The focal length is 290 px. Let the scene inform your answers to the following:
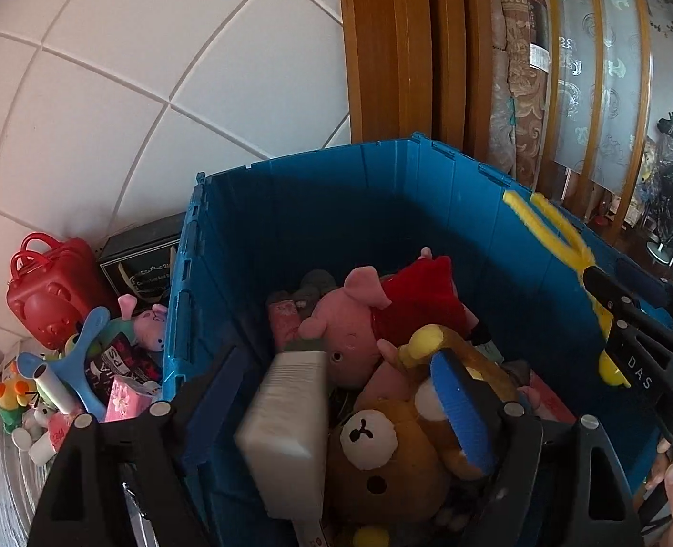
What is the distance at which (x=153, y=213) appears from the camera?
623 mm

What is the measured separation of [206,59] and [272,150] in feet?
0.982

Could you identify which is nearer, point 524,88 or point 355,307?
point 355,307

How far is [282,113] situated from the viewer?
647 mm

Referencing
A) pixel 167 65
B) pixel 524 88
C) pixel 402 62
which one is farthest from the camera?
pixel 524 88

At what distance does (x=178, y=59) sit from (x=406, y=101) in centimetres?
56.6

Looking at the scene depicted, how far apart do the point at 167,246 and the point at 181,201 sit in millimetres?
181

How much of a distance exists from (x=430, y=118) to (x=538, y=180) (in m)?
0.712

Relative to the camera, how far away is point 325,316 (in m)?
0.323

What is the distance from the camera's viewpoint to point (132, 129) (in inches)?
19.24

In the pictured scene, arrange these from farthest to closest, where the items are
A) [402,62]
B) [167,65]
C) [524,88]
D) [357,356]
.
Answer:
[524,88]
[402,62]
[167,65]
[357,356]

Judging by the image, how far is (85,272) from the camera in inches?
18.32

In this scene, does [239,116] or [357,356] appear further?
[239,116]

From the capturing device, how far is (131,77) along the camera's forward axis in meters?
0.417

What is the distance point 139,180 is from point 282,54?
46.0 centimetres

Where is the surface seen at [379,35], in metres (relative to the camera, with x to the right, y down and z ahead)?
(0.103, -0.563, 0.520)

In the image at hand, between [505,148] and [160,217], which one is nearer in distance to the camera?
[160,217]

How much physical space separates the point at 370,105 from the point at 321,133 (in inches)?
6.45

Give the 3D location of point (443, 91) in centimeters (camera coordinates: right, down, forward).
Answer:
(29.4, -49.6, 65.0)

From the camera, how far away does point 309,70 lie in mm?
608

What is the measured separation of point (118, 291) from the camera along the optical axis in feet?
1.772

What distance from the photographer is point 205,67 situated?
49.5 cm

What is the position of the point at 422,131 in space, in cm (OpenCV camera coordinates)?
(23.1, -37.8, 69.6)
